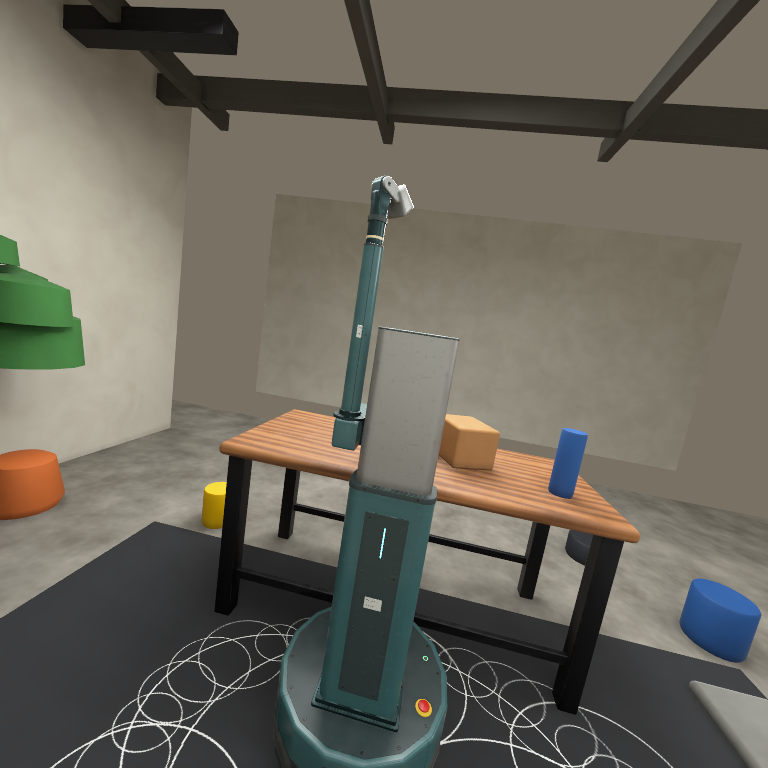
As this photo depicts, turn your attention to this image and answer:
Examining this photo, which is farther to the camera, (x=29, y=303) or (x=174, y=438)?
(x=174, y=438)

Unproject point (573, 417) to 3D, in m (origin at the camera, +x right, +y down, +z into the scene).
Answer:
(2.827, 0.500, 5.133)

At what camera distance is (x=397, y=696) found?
93.6cm

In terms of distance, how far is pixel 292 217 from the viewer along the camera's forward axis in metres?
5.425

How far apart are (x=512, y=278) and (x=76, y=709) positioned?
5503 mm

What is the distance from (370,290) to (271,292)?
17.167 feet

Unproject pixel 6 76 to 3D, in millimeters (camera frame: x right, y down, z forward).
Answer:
(-2068, -1684, 1885)

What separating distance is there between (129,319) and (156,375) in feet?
1.973

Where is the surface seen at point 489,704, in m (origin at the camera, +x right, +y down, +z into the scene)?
(0.391, 1.187, 1.275)

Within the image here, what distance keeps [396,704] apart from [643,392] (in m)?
5.501

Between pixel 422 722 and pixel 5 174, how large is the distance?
3.255m

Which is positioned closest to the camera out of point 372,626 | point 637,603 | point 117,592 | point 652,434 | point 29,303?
point 372,626

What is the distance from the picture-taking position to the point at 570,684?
1.275m

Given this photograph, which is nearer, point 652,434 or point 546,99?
point 546,99

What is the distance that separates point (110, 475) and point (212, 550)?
1.239 meters

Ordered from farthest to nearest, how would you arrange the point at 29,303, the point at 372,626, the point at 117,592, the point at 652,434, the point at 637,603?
the point at 652,434 → the point at 637,603 → the point at 29,303 → the point at 117,592 → the point at 372,626

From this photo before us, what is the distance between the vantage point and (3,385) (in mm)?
2112

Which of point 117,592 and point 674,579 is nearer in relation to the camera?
point 117,592

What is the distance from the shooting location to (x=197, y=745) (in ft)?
3.359

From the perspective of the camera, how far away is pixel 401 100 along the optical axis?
249.5 cm

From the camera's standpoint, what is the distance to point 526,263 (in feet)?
16.345

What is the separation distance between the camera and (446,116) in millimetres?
2462

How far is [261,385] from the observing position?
5844mm
